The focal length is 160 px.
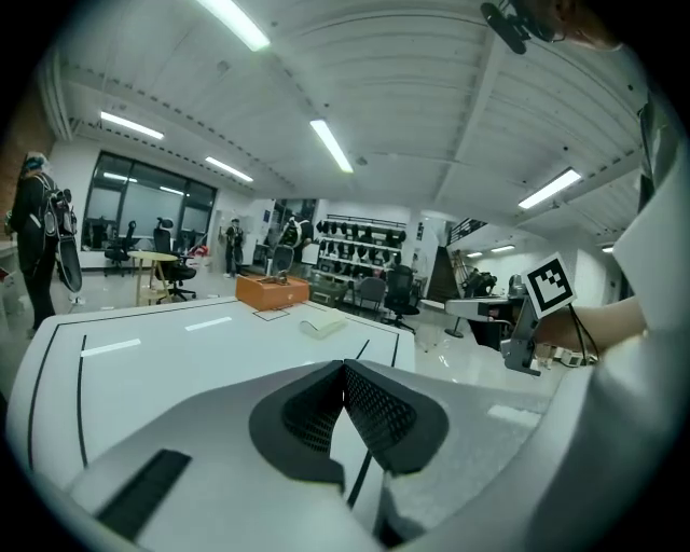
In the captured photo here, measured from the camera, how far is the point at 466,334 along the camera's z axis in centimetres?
289.6

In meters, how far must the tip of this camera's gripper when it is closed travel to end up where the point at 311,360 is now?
0.230

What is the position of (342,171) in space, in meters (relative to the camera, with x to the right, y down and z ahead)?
(-0.037, -2.244, 3.119)

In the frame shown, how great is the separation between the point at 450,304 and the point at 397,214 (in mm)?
4879

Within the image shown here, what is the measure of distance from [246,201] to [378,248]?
14.329 feet

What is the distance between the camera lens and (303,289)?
0.641 metres

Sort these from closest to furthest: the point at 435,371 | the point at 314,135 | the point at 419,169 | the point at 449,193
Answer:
the point at 435,371, the point at 314,135, the point at 419,169, the point at 449,193

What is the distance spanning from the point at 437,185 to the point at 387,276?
212.2cm

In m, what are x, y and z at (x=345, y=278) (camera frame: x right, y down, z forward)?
(0.031, 0.039, 3.384)

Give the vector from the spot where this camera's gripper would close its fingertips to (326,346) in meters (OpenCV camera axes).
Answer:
(-0.050, 0.109, 0.250)

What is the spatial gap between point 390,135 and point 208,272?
17.311 feet

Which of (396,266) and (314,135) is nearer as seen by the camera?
(314,135)

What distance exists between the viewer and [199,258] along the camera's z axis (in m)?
3.631

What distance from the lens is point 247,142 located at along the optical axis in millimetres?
2291

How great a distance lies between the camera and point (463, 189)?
2.541 metres

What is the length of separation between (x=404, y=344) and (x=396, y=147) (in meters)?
2.768

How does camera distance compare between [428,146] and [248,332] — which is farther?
[428,146]

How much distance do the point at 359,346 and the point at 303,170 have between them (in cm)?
405.5

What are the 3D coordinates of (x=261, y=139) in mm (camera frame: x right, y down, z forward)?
(-1482, -2471, 2215)

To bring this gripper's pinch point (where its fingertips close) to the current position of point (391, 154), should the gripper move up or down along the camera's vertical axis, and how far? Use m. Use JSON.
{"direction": "up", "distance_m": 1.816}

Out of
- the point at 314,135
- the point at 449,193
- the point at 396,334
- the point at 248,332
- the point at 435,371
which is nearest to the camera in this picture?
the point at 248,332

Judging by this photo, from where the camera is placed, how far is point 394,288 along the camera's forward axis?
9.498 ft

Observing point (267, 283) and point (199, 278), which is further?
point (199, 278)

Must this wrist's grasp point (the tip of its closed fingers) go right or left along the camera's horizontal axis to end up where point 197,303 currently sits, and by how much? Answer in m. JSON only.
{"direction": "left", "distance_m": 0.448}

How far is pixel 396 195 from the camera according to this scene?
3.570 metres

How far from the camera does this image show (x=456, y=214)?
124.00 inches

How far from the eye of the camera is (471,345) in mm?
2368
